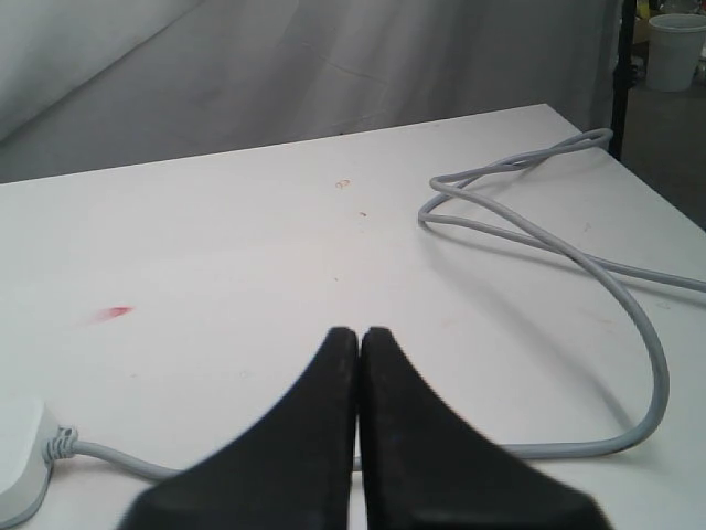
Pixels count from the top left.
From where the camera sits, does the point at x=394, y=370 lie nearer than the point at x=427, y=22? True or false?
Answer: True.
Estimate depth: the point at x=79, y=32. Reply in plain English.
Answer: I'd say 83.5cm.
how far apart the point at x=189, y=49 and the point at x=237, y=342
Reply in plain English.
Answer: The distance is about 64.6cm.
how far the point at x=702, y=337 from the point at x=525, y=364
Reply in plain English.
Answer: It comes to 11.4cm.
